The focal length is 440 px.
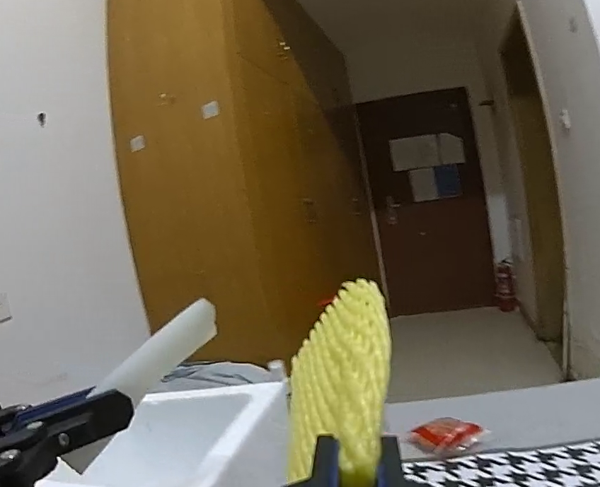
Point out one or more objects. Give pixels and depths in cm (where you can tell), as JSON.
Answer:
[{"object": "red packet", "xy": [447, 432], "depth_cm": 44.1}, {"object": "yellow foam net sleeve", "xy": [344, 393]}, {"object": "foam box", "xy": [185, 464]}]

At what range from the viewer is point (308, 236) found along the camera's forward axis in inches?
85.03

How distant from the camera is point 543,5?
146.2 cm

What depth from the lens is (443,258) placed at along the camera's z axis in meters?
3.82

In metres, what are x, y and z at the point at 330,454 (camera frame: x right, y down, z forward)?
(0.007, 0.051, 0.096)

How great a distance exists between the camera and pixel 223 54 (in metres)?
1.56

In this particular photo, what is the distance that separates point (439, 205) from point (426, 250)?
0.44m

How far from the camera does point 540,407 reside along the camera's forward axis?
47.7 centimetres

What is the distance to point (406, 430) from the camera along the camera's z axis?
50.9 cm

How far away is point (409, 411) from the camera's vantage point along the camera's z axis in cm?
56.5

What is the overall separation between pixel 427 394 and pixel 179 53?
2.11 meters

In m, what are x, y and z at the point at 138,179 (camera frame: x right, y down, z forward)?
(-0.676, -0.292, 1.729)

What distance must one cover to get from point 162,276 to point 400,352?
6.332 feet

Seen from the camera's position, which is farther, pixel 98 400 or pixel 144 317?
pixel 144 317

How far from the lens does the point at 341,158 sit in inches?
123.19

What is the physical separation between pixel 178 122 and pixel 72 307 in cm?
79.8

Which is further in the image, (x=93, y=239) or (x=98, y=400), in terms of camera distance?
(x=93, y=239)

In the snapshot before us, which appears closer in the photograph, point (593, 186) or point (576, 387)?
point (576, 387)
